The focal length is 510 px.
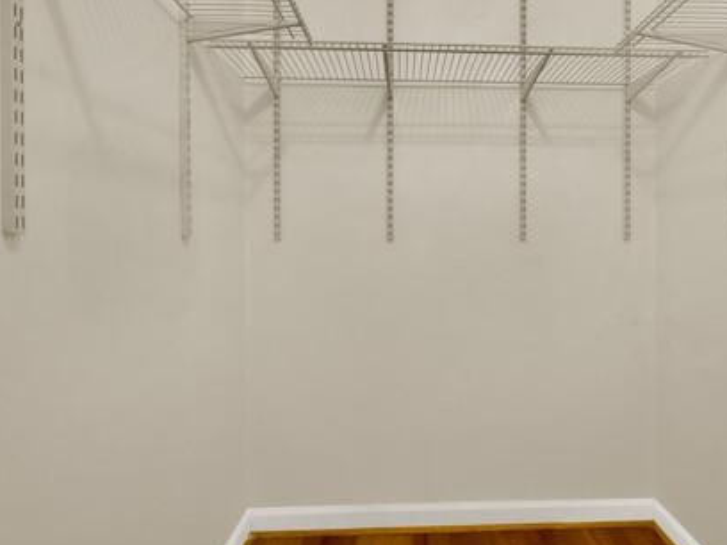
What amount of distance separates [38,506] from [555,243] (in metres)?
1.65

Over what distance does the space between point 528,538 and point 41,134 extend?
192 cm

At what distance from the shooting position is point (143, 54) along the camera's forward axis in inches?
49.3

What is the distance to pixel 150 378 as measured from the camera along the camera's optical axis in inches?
52.3

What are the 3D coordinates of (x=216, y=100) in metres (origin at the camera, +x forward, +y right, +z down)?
(1.66, -0.47, -0.56)

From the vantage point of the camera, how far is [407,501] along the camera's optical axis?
6.47 feet

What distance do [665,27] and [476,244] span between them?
1009mm

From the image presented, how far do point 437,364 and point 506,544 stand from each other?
673 mm

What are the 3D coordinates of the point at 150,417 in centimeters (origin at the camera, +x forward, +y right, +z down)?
(134, -51, 35)

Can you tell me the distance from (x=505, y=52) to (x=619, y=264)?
0.95m

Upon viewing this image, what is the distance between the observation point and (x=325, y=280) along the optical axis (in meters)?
1.93

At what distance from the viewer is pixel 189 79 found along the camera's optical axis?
147 cm

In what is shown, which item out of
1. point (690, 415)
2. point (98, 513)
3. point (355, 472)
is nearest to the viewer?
point (98, 513)

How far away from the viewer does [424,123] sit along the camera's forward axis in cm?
186

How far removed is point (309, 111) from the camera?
6.19 feet

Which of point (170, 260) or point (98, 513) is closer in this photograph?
point (98, 513)

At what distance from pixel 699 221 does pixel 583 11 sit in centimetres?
91

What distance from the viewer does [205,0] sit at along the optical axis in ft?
5.20

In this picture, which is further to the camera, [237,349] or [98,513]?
[237,349]

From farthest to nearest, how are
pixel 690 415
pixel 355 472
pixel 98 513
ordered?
pixel 355 472, pixel 690 415, pixel 98 513

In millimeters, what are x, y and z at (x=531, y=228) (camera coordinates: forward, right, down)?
(1864, 646, -168)

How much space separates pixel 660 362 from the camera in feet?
6.08
